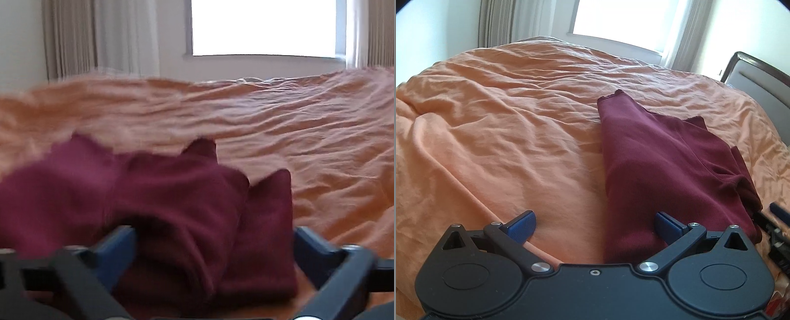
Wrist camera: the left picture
What's the z-distance of point (212, 25) from the camera (m)? Roughly is fine. Leave out the unit.
2.8
What's the camera depth reading for point (72, 55) (m)? Roughly is fine. Leave out the unit.
2.7
From point (72, 55), how far is point (223, 37) (m)? Roughly is fine. Leave out the unit.
1.4
